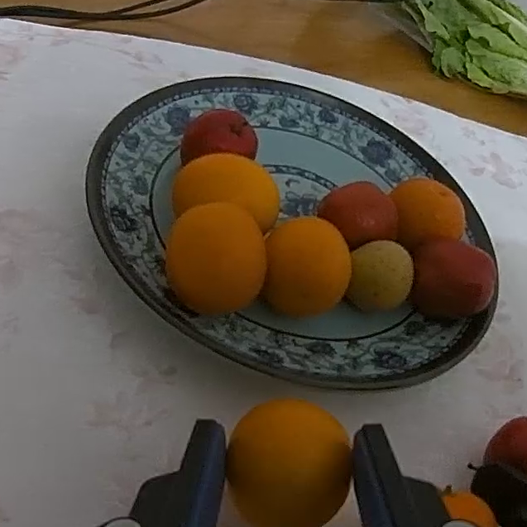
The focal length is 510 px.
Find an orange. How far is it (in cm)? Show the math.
Location: (215, 261)
Edges: (215, 202), (215, 313)
Apparent size = 313 - 202 = 111 px
True size ~ 3.4 cm
Distance = focal length * true size / apparent size = 510 * 3.4 / 111 = 15.6 cm
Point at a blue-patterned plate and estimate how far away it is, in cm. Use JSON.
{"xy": [316, 142], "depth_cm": 24.9}
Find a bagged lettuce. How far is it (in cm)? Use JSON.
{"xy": [477, 34], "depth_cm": 39.2}
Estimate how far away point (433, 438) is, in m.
0.171
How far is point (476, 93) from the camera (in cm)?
40.4
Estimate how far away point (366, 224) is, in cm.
18.2
